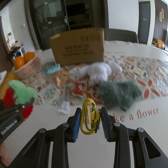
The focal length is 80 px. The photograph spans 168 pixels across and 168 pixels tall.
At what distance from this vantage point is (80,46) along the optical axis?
1.013ft

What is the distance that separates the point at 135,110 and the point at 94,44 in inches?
11.15

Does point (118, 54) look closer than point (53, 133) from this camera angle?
No

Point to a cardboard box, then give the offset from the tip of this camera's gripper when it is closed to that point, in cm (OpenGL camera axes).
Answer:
(78, 47), offset (-3.9, 19.7, -18.8)

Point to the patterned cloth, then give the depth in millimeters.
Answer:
(154, 77), 251 millimeters

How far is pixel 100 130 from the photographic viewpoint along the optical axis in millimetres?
168

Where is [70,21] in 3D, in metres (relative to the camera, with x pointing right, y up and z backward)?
(-0.593, 2.533, -2.498)

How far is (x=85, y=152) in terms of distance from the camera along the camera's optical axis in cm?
13.5

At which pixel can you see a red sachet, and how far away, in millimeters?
[78,90], 243 millimeters

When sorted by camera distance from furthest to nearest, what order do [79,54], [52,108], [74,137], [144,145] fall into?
[79,54] → [52,108] → [74,137] → [144,145]

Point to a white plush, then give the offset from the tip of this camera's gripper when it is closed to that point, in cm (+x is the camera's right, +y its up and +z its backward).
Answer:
[100, 73], offset (3.5, 7.4, -10.2)

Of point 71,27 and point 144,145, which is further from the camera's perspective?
point 71,27

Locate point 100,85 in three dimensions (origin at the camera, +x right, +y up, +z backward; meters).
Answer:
(0.044, -0.004, -0.216)

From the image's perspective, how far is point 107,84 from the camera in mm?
216

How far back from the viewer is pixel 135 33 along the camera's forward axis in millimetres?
562

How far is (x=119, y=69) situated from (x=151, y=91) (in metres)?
0.15

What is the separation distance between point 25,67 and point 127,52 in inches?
24.62

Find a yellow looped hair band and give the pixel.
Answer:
[89,116]

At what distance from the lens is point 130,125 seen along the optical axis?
15.8cm

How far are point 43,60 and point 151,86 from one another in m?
0.64

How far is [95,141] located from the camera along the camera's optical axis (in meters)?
0.15

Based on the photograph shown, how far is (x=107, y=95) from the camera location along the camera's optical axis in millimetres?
204
